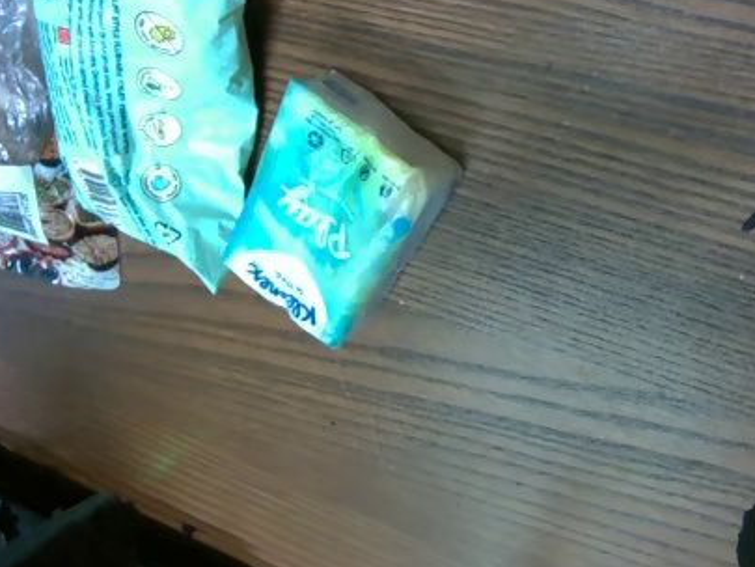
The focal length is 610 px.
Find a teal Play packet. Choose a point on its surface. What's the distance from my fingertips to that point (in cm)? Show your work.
Where the fingertips would meet: pixel (450, 528), depth ≈ 9.5 cm
Teal Play packet: pixel (355, 181), depth ≈ 17.2 cm
Forward = object depth − fingertip depth = 17.2 − 9.5 = 7.7 cm
Right of the fingertips ≈ -2.7 cm
Down from the fingertips ≈ -7.0 cm
Distance = √(forward² + right² + down²) = √(7.7² + (-2.7)² + (-7.0)²) = 10.8 cm
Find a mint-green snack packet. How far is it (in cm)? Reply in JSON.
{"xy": [140, 30], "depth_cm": 16.4}
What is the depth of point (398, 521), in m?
0.276
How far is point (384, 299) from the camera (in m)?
0.221
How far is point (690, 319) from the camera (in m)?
0.183
